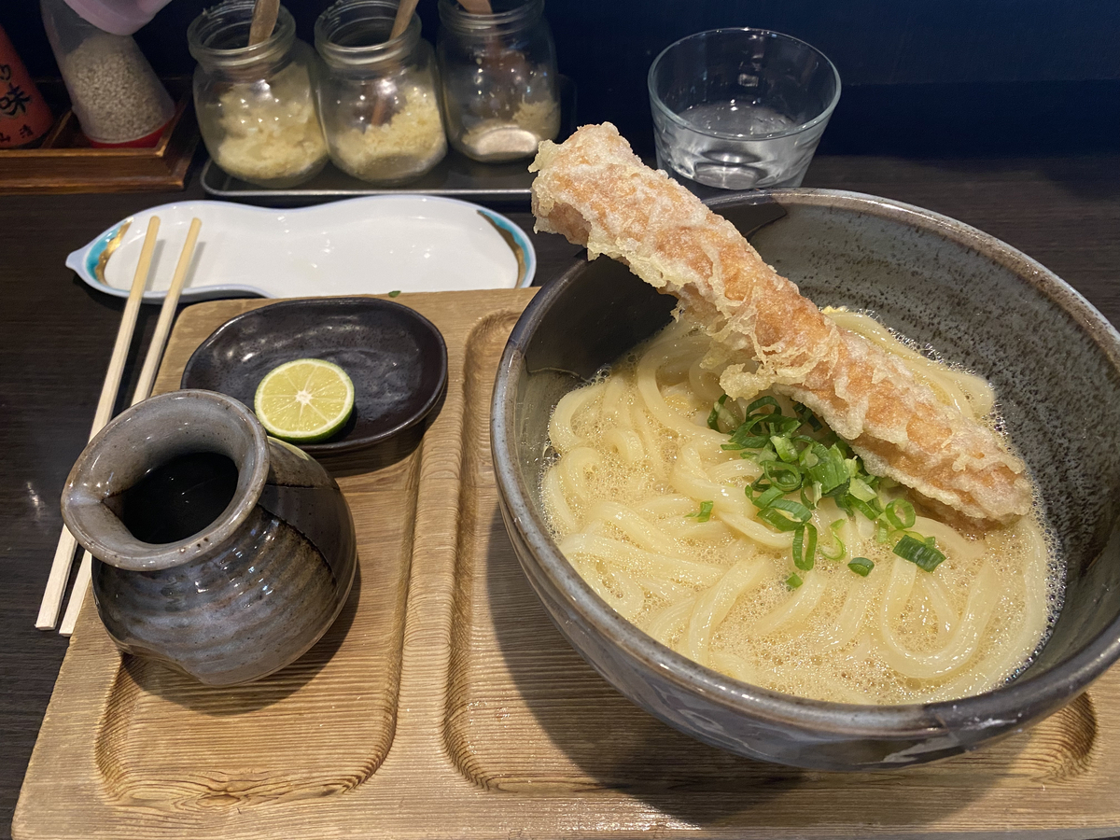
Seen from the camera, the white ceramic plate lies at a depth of 429 millimetres.
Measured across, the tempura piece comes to 34 millimetres.
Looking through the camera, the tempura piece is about 242 millimetres away.
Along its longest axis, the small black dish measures 95 millimetres.
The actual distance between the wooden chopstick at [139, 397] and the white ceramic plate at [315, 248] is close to 130 millimetres.
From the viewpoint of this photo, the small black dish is 345 millimetres away.
